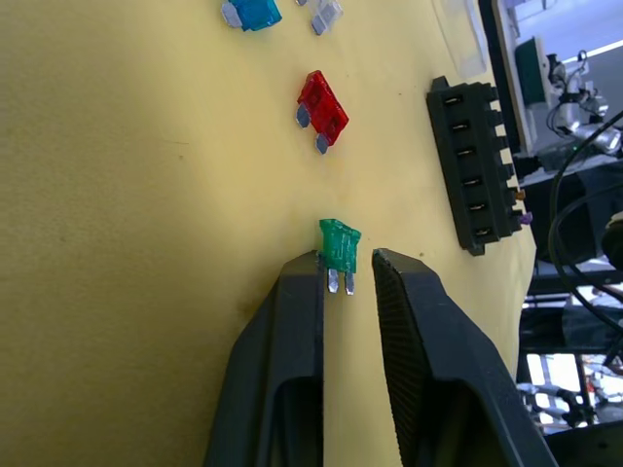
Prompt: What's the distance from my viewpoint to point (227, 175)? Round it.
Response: ~8 cm

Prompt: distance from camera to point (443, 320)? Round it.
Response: ~7 cm

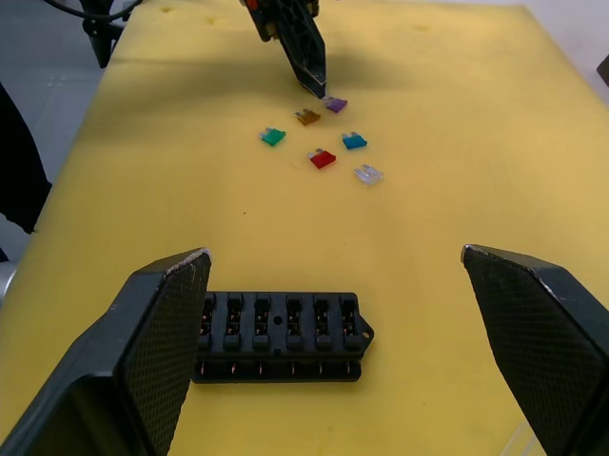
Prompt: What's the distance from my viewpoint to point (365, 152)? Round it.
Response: ~31 cm

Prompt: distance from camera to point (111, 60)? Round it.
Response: ~38 cm

